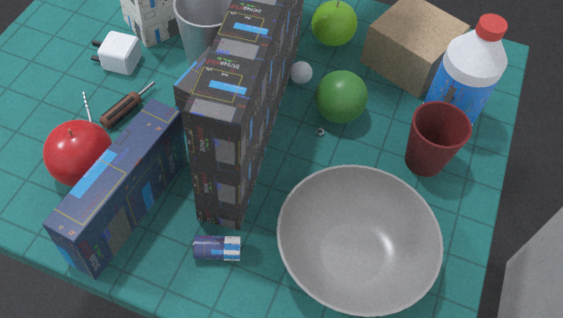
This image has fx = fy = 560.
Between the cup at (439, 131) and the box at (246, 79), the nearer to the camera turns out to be the box.
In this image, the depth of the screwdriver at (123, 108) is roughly 69.2 cm.
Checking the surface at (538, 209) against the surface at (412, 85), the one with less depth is the surface at (412, 85).
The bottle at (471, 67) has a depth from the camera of 62.7 cm.
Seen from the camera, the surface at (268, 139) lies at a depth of 69.6 cm.
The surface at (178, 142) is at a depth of 62.8 cm.
